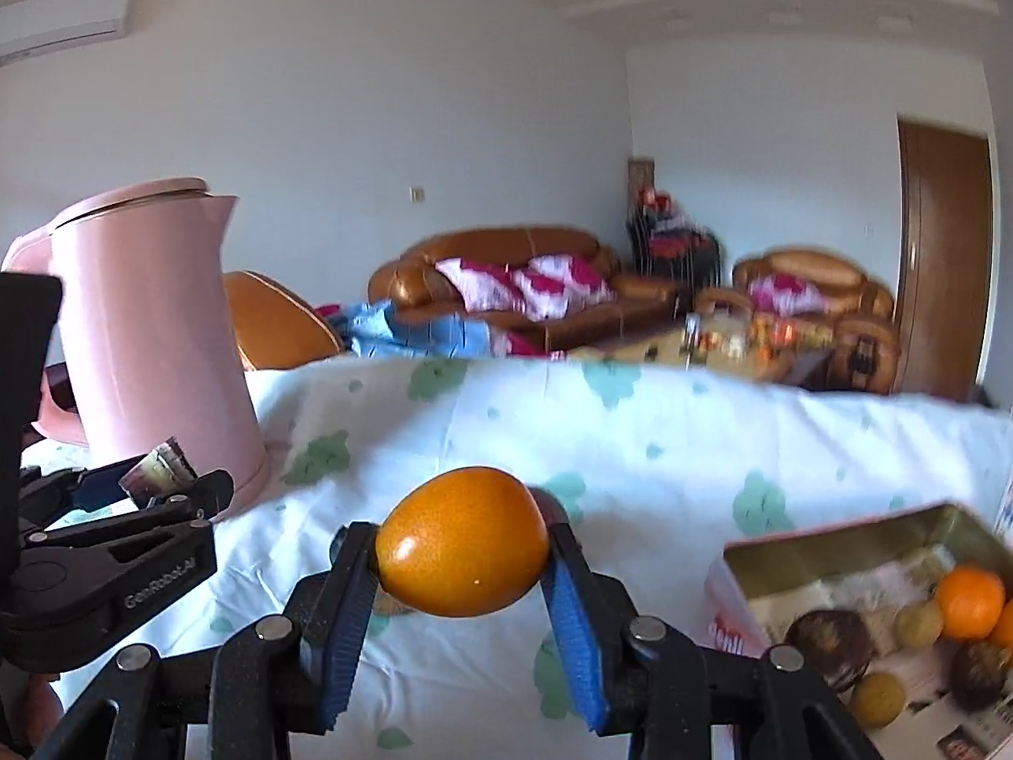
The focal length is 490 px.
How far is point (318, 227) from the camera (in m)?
2.448
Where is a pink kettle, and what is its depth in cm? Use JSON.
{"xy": [152, 333], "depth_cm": 25.8}
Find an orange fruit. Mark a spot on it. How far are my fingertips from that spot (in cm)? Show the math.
Where the fingertips would meet: at (459, 543), depth ≈ 12.9 cm
Orange fruit: at (463, 554), depth ≈ 9.8 cm
Forward = object depth − fingertip depth = 9.8 − 12.9 = -3.1 cm
Right of the fingertips ≈ 0.0 cm
Down from the fingertips ≈ -0.6 cm
Distance = √(forward² + right² + down²) = √((-3.1)² + 0.0² + (-0.6)²) = 3.2 cm
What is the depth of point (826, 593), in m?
0.190
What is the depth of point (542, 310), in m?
2.529
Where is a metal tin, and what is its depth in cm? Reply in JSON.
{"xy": [837, 538], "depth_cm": 18.2}
